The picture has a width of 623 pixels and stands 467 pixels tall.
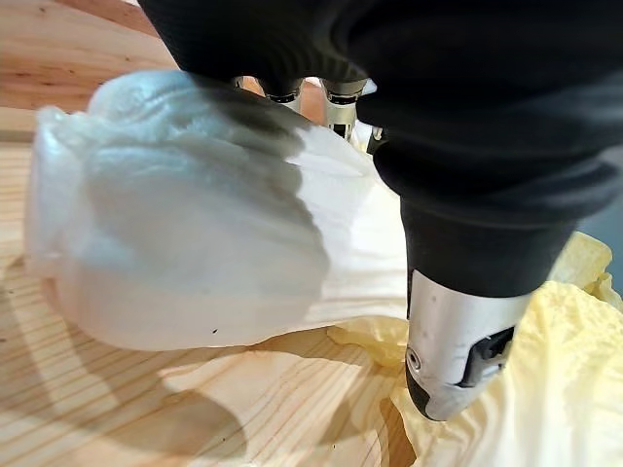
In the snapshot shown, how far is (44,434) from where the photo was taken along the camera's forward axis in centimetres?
7.1

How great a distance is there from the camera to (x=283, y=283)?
0.088m

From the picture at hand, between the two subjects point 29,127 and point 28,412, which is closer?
point 28,412

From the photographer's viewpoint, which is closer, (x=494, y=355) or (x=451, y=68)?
(x=451, y=68)

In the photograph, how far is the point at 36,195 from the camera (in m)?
0.065

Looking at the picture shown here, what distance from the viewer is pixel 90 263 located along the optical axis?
0.066m

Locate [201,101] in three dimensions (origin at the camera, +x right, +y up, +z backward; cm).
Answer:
(-3.4, 4.0, -8.5)

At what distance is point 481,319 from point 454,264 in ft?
0.056

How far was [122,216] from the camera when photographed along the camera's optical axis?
67mm

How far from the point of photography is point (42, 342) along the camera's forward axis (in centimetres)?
8.3

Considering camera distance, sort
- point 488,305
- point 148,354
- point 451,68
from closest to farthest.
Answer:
point 451,68 → point 488,305 → point 148,354

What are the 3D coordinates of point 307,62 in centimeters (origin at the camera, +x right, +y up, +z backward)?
(-0.4, 5.1, -8.4)

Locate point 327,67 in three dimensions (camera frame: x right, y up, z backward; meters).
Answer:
(0.002, 0.052, -0.088)

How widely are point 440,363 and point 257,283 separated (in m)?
0.054

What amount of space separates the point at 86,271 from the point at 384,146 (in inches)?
2.80

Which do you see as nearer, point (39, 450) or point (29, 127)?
point (39, 450)

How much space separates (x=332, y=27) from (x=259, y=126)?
47 millimetres

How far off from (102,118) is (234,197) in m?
0.035

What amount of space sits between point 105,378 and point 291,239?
0.068 meters

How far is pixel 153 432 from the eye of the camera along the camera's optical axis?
8.3 cm

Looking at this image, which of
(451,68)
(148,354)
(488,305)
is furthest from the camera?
(148,354)

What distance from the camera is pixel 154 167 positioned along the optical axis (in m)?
0.068

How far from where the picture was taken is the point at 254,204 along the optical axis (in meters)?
0.078
